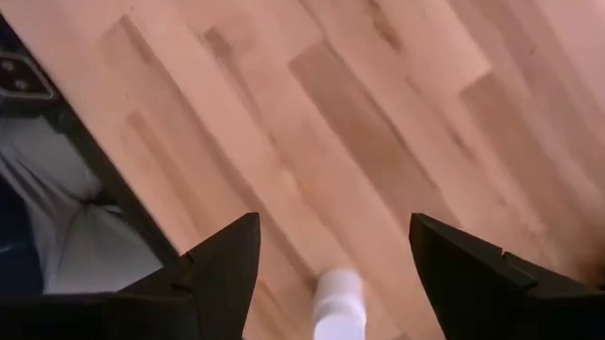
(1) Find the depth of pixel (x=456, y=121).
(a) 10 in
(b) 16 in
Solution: a
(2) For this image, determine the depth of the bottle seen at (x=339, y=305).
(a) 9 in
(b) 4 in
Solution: a
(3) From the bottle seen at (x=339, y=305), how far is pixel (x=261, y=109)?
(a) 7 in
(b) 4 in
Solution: a
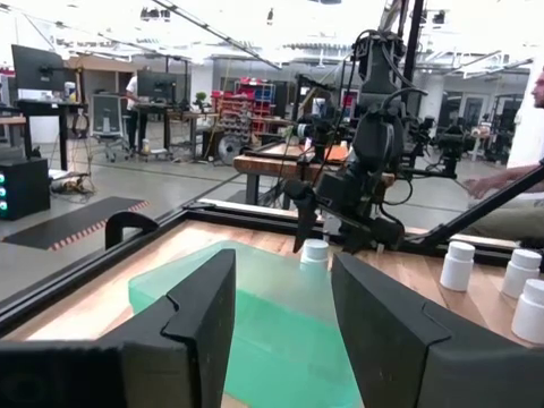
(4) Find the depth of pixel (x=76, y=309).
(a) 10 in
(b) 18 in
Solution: b
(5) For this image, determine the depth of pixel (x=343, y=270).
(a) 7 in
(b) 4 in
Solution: b
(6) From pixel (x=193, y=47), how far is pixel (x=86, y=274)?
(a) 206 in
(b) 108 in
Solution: a
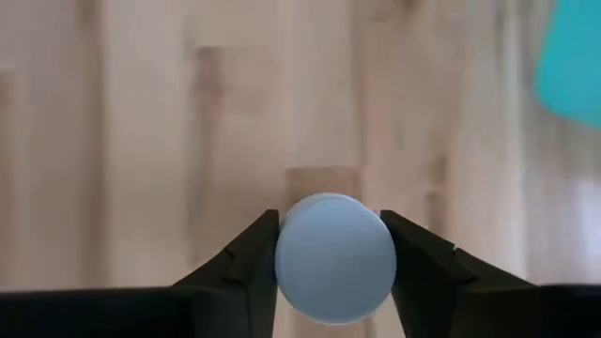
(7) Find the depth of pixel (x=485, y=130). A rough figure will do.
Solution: 7 in
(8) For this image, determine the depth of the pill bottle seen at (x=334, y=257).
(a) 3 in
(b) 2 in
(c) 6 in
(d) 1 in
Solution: a
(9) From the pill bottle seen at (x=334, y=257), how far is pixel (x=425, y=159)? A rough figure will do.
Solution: 4 in
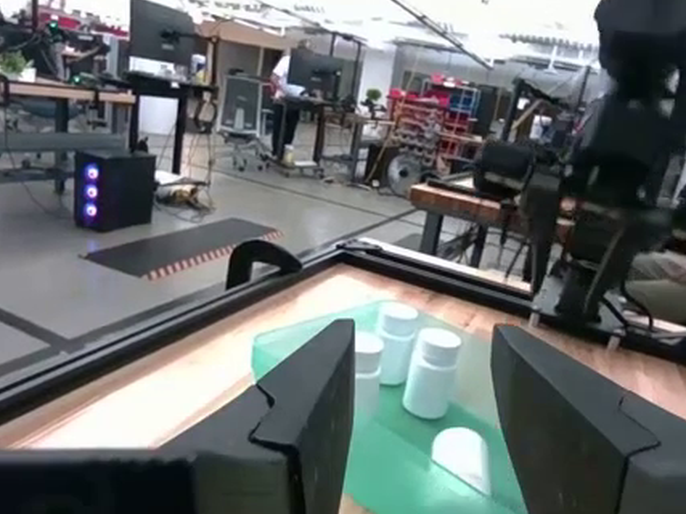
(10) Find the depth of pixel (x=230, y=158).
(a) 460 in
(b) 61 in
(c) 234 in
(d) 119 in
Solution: c
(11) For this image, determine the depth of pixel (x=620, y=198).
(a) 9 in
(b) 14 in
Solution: b
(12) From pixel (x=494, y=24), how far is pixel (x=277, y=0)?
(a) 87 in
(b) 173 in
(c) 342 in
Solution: a
